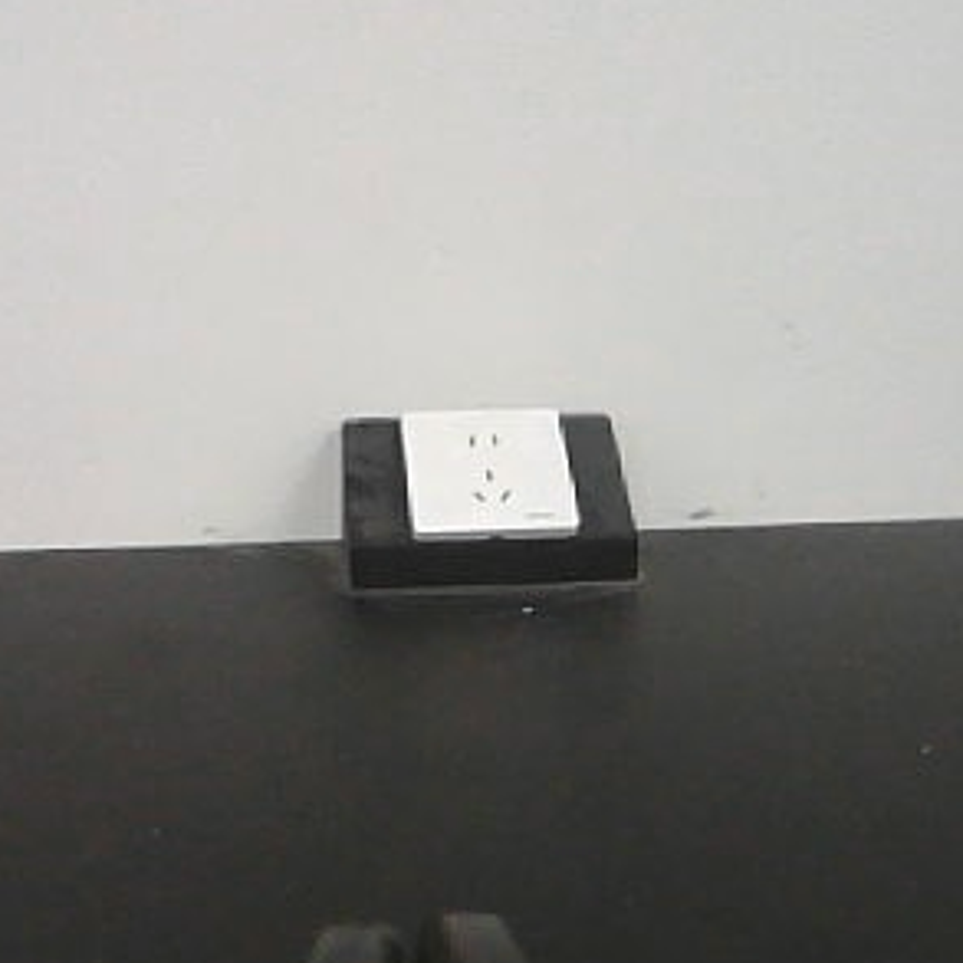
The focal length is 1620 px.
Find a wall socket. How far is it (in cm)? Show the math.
Position in the image: (491, 474)
Edge pixels: (410, 477), (571, 471)
Size in the image = √((571 - 410)² + (477 - 471)²) = 161 px
True size ≈ 8.4 cm
Distance from the camera = focal length · true size / size in the image = 1620 · 8.4 / 161 = 84.5 cm
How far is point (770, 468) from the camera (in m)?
0.907
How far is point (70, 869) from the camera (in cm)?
54.0
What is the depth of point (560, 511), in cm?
81.9
